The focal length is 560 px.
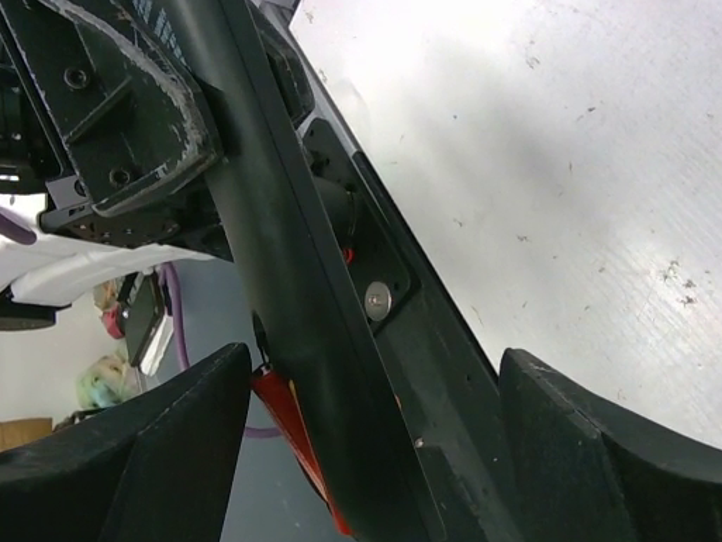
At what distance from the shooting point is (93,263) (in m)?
0.408

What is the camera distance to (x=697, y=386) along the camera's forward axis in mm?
243

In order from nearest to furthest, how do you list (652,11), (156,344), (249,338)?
1. (652,11)
2. (249,338)
3. (156,344)

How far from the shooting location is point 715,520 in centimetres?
5.1

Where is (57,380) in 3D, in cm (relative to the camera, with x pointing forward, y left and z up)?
(238.5, 129.1, -46.9)

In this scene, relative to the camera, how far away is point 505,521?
1.049ft

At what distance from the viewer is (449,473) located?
0.356 metres

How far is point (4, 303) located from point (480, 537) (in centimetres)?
40.9

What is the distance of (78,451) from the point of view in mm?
77

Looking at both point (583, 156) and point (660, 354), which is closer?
point (660, 354)

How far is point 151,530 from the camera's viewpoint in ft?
0.279

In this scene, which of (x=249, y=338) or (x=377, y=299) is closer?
(x=377, y=299)

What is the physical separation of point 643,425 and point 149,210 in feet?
0.927

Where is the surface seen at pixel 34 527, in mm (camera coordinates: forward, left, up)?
(57, 34, -26)

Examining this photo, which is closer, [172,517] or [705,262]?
[172,517]

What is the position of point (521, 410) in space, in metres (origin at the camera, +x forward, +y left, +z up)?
(0.123, -0.037, -0.032)

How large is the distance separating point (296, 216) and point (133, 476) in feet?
0.196

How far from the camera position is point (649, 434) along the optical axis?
3.30 inches

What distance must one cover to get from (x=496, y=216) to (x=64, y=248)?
0.931 feet

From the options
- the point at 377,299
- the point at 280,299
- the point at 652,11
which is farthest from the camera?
the point at 377,299

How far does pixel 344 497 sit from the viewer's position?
0.426 feet

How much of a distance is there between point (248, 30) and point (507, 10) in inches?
11.19

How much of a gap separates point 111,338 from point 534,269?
2569 millimetres
